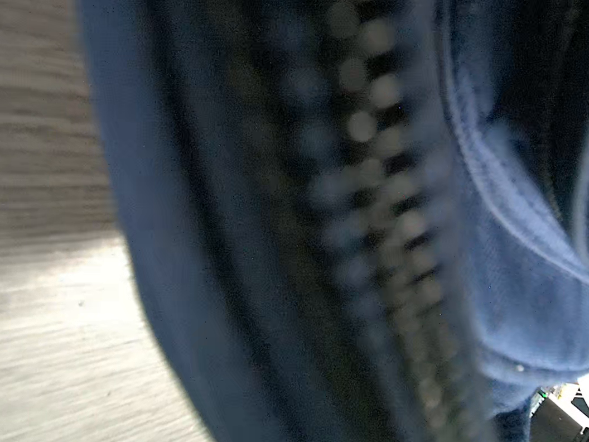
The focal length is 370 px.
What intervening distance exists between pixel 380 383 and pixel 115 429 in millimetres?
101

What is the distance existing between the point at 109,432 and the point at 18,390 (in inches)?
1.33

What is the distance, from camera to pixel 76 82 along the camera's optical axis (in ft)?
0.27

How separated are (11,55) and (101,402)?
94 mm

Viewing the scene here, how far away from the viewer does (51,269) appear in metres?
0.10

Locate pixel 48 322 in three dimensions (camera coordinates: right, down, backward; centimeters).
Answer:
(-6.0, 2.3, -10.6)

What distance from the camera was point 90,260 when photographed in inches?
4.06

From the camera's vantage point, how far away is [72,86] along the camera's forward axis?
3.26 inches

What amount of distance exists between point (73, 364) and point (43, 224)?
4.1 cm

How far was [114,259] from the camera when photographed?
10.6cm

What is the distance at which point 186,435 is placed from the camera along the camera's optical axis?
15.4 cm

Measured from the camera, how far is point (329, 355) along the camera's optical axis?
68 millimetres

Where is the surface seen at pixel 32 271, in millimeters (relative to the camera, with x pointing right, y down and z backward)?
(-60, 10, -97)

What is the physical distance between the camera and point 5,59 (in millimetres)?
76

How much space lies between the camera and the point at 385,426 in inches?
2.84

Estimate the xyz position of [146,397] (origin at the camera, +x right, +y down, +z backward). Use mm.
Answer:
(-46, 52, -135)
